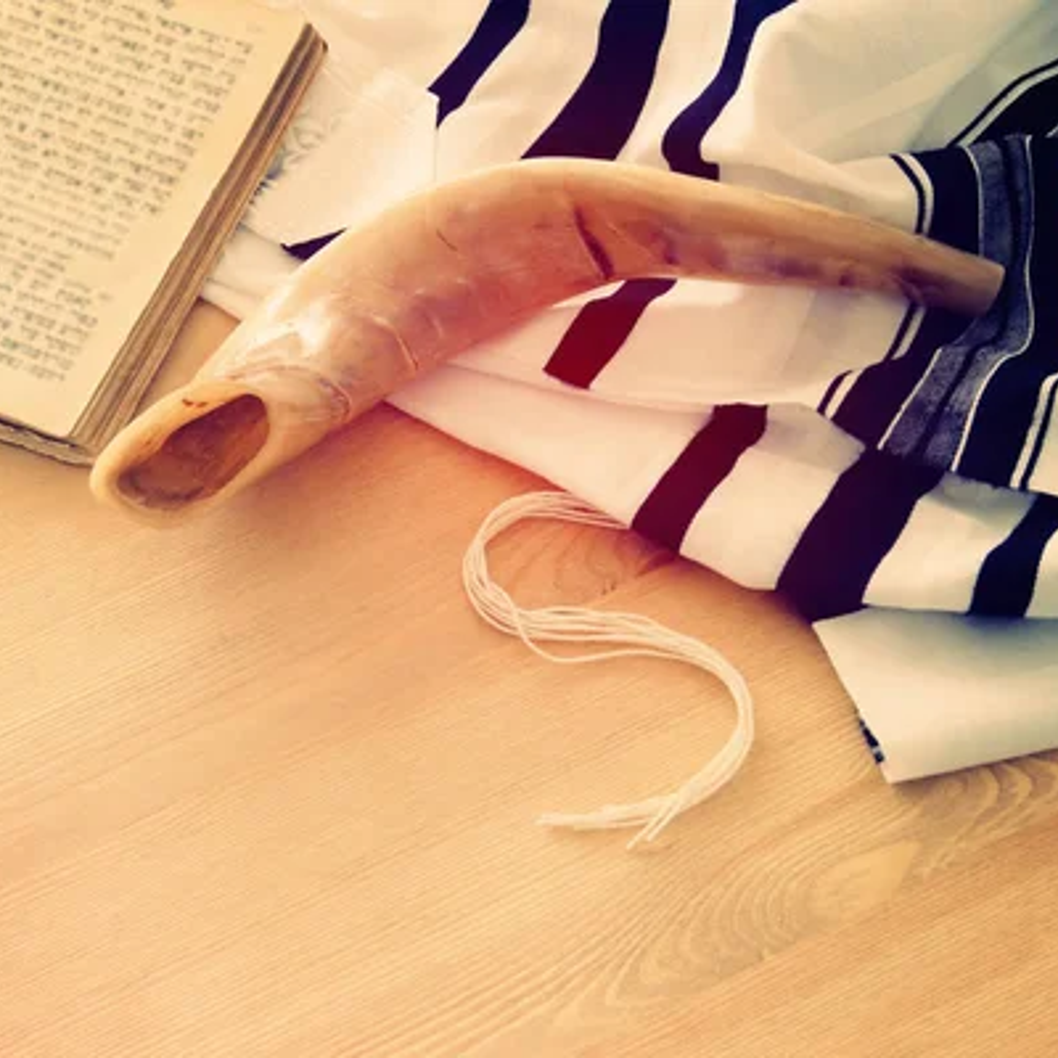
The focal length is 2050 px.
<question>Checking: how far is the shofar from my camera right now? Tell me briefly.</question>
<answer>I'd estimate 71.8 cm.</answer>
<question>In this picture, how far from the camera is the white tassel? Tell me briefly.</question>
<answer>It's roughly 70.9 cm from the lens.</answer>
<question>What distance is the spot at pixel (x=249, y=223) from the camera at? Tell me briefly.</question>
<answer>Approximately 78.0 cm.</answer>
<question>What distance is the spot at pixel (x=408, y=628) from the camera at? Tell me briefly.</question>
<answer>It's about 71.6 cm away.</answer>
